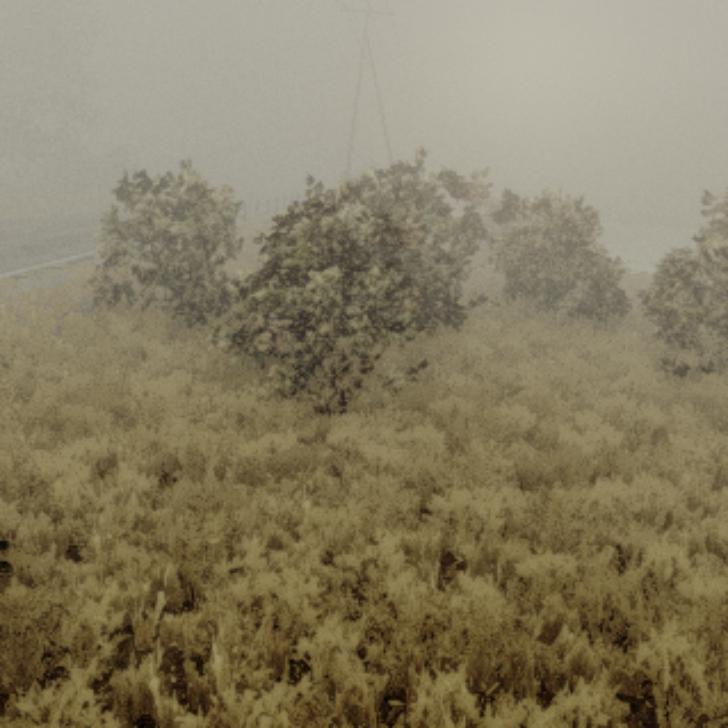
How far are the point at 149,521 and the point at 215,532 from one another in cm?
101

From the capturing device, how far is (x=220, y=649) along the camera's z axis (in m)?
5.13

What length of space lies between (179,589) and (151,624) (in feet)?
1.69

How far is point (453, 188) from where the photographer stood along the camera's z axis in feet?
49.8

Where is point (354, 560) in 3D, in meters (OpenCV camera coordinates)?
(-0.09, 1.55, 6.25)

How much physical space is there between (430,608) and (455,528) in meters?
2.00

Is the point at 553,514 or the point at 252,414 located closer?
the point at 553,514

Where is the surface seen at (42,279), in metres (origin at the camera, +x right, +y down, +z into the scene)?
(-8.07, -2.16, 17.84)

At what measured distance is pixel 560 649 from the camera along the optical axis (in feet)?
18.7

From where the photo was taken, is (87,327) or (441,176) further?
(441,176)

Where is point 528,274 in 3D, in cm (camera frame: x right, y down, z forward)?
(362, -205, 1624)

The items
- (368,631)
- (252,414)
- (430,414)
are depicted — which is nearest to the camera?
(368,631)

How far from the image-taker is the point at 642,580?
6.94 meters

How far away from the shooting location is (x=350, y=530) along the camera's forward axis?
674 cm

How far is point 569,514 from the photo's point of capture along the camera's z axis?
7.00 meters

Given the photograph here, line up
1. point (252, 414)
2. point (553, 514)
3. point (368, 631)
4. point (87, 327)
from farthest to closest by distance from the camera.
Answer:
1. point (87, 327)
2. point (252, 414)
3. point (553, 514)
4. point (368, 631)

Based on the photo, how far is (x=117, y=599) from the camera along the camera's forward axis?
568cm

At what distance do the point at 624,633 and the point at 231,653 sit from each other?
10.4 feet

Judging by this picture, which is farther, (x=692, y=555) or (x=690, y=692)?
(x=692, y=555)

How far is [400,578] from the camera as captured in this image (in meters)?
5.75

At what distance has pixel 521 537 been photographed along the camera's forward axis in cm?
740
